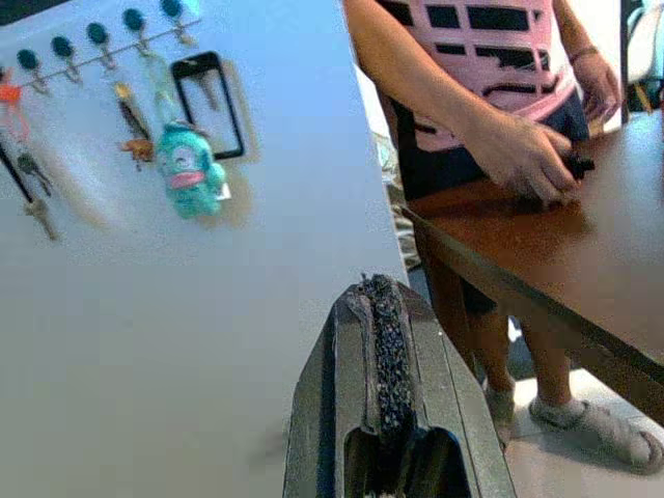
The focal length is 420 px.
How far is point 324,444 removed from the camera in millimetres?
68

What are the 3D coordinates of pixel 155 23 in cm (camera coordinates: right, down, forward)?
(-18.2, -22.7, 43.0)

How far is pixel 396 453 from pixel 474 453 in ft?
0.040

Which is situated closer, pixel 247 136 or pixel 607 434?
pixel 247 136

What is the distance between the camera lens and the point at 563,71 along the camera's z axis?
718 mm

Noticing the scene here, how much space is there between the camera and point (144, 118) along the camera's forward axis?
17.95 inches

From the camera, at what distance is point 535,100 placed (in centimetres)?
70.8

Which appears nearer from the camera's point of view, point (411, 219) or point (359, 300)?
point (359, 300)

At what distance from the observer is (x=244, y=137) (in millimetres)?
472

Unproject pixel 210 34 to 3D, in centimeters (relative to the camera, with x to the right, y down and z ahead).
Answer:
(-12.7, -21.7, 43.5)

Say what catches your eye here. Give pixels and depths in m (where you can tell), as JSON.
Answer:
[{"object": "teal plush toy", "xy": [188, 169], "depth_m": 0.448}, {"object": "white board", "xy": [188, 343]}]

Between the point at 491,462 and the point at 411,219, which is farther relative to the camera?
the point at 411,219

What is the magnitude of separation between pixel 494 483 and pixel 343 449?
0.024m

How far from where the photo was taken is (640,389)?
0.292m

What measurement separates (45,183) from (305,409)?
0.535 meters

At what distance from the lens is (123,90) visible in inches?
17.61

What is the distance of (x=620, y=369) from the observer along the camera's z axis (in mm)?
307
